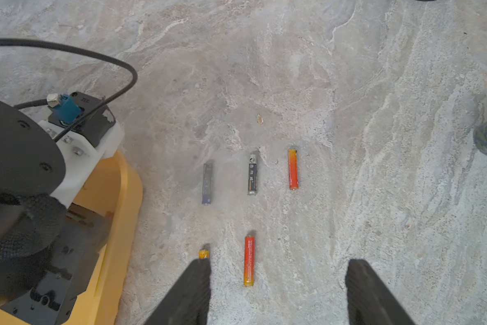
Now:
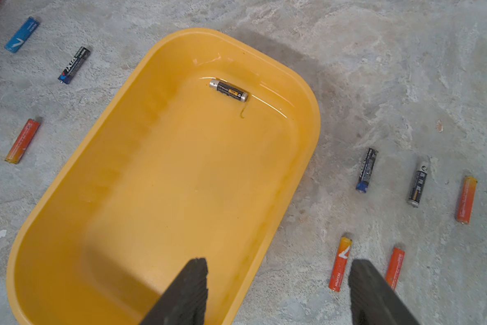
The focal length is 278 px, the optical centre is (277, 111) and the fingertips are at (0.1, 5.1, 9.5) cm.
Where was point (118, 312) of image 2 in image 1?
out of view
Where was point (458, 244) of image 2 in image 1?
[297, 208]
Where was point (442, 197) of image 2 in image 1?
[275, 176]
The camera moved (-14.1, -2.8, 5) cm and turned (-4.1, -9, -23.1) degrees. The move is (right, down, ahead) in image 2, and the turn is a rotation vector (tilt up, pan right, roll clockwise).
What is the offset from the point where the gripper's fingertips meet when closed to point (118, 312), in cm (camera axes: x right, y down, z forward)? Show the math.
In image 1: out of view, so can't triangulate
Depth ~ 24.3 cm
Right of the camera ~ -13.9 cm
Down from the camera ~ 16.3 cm
Offset = (right, down, depth) - fingertips = (-13.9, 16.3, 24.3) - (0.1, 5.1, 9.5) = (-14.0, 11.2, 14.8) cm
If I closed now, would that point be between the fingertips? no
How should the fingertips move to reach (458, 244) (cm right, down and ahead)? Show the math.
In image 1: (297, 208)
Lens distortion: small
Corrected for the turn = (297, 208) rotated by (4.1, 9, 23.1) degrees = (304, 196)
Parallax in x = 304 - 458 = -154 px
Pixels from centre = 304 - 277 = 27 px
Depth = (focal length * move right - pixels from centre * move ahead) / parallax = (278 * (-14.1) - 27 * 5) / (-154) = (-3919.8 - 135) / (-154) = -4054.8 / (-154) = 26.3 cm
Right of the camera ~ 17.2 cm
Down from the camera ~ 11.8 cm
Offset = (right, down, depth) - fingertips = (17.2, 11.8, 26.3) - (0.1, 5.1, 9.5) = (17.1, 6.7, 16.8) cm
If I closed now, would that point be between the fingertips? no
